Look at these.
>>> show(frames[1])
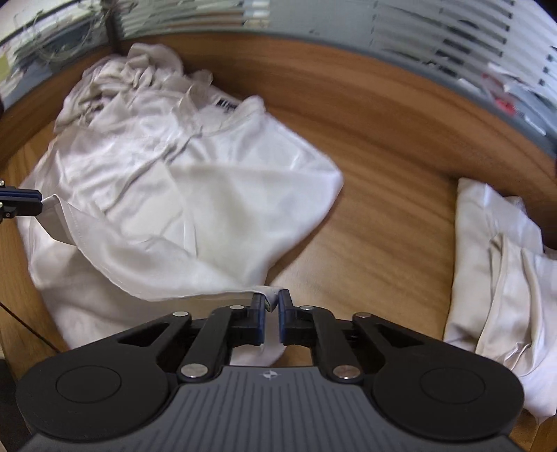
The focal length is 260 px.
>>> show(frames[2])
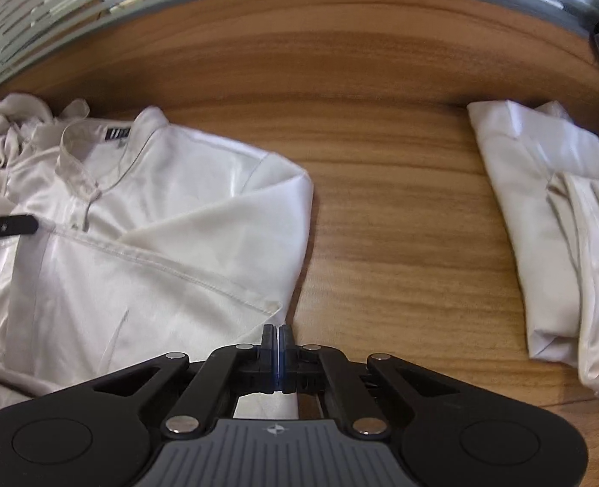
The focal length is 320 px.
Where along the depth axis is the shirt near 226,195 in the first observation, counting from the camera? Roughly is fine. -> About 12 inches
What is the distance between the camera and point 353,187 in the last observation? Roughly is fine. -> About 10 inches
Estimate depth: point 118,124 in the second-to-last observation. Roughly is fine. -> About 16 inches
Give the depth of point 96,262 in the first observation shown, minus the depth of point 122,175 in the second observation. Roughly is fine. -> -6 inches
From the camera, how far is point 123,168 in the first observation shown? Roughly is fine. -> About 13 inches
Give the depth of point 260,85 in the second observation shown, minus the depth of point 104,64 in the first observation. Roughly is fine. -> -9 inches
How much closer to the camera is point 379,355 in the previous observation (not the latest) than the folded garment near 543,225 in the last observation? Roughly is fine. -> 5 inches
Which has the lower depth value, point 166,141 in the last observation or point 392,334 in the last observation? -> Point 392,334 in the last observation
